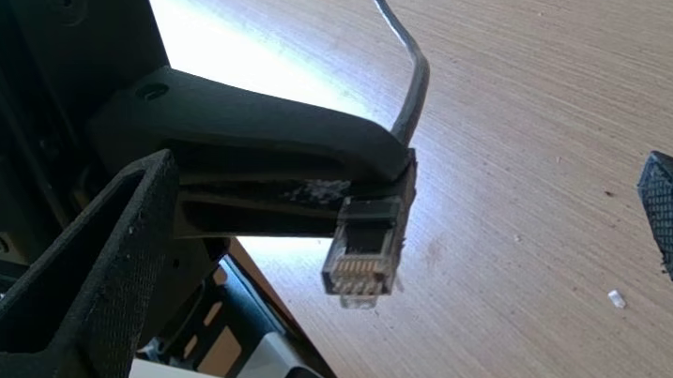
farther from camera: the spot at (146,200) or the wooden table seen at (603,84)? The wooden table seen at (603,84).
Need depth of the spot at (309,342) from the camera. 0.563 m.
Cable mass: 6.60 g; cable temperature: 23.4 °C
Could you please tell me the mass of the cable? 6.60 g
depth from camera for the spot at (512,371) 0.377 m.
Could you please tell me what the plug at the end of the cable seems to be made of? Clear plastic with metal contacts
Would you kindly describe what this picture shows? A black gripper holds a grey cable with a clear network-style plug over a light wood-look surface, with a few small bits of debris scattered on it.
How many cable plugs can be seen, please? One plug
